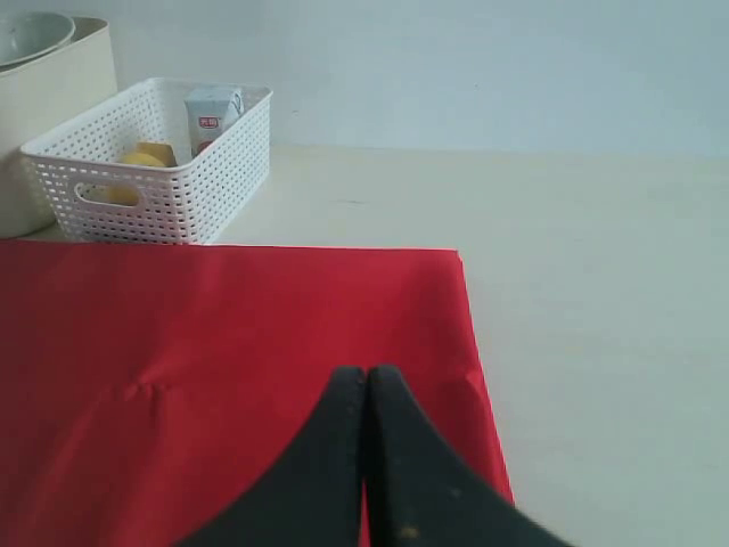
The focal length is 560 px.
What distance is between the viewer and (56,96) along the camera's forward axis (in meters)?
0.50

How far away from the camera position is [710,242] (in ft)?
1.68

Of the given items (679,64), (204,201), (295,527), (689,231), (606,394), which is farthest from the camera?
(679,64)

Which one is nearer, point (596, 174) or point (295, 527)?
point (295, 527)

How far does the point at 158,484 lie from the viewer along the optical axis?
0.958 ft

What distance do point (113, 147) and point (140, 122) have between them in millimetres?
52

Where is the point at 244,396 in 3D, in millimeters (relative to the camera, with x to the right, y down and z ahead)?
(-71, 88, 341)

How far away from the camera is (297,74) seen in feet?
2.10

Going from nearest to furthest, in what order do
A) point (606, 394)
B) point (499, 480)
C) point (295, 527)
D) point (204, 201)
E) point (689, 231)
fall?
point (295, 527)
point (499, 480)
point (606, 394)
point (204, 201)
point (689, 231)

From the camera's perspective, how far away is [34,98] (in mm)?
470

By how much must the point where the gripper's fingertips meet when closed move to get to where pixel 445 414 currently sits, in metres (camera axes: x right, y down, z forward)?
(0.046, 0.060, 0.202)

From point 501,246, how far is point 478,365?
175 millimetres

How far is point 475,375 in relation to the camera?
1.115ft

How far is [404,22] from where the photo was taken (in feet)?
1.96

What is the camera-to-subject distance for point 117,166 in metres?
0.43

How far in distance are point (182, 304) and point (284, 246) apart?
115mm

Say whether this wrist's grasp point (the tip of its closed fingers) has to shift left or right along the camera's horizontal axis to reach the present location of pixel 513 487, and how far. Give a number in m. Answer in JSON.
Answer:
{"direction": "right", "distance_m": 0.079}

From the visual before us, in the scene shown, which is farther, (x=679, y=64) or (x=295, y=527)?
(x=679, y=64)

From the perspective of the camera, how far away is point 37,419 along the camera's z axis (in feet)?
1.06

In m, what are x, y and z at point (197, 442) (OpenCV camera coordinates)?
(-0.091, 0.106, 0.314)

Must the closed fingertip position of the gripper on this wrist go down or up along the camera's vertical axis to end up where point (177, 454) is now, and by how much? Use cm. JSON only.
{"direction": "down", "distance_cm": 7.7}

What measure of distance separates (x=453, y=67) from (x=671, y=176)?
268mm

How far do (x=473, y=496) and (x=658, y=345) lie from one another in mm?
380

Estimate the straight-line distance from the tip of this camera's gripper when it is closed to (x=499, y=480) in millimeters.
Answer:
201

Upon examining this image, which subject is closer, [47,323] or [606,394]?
[606,394]

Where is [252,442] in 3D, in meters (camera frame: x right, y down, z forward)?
(-0.061, 0.107, 0.314)

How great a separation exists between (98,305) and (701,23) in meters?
0.62
